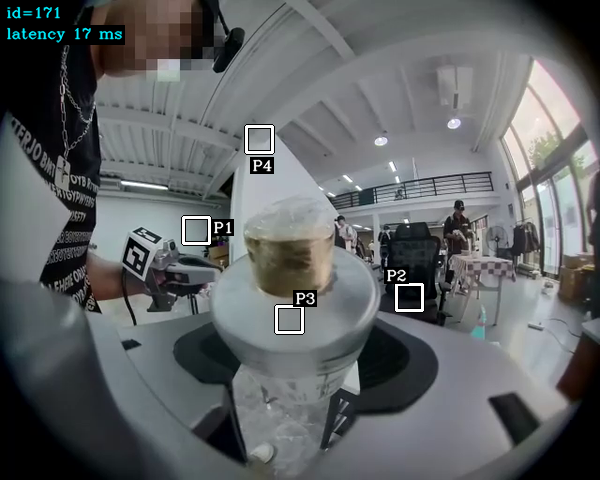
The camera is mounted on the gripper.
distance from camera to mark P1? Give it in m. 3.92 m
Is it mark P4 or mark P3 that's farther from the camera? Mark P4
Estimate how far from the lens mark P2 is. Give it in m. 1.10 m
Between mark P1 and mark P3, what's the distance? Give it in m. 5.13 m
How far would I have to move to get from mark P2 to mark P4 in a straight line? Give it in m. 2.58 m
